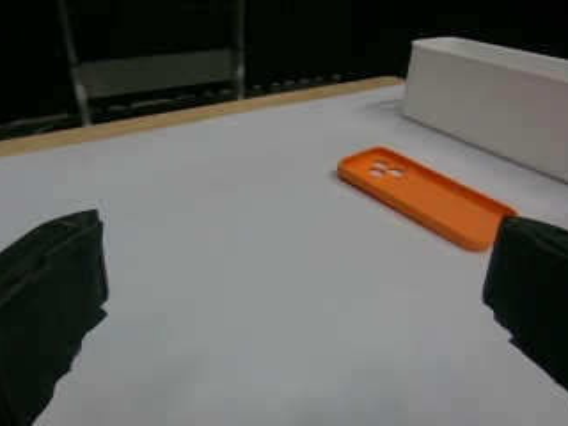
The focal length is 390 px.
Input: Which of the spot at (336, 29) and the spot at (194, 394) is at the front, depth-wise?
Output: spot at (194, 394)
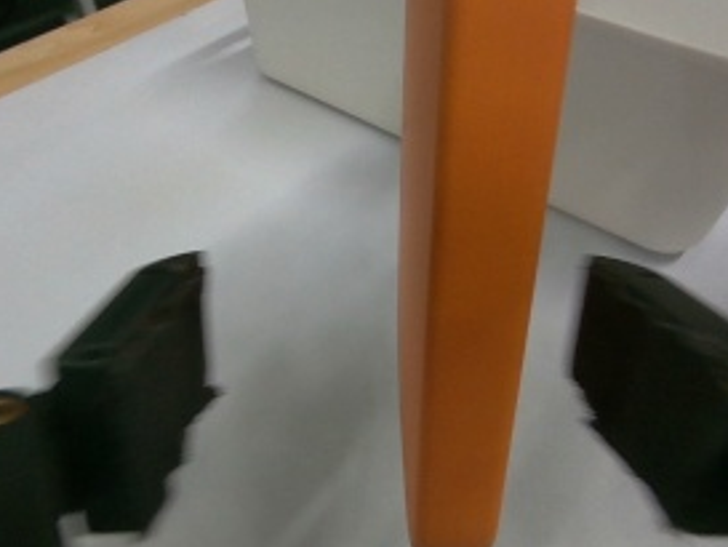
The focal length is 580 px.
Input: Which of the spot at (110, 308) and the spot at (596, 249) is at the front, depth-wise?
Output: spot at (110, 308)
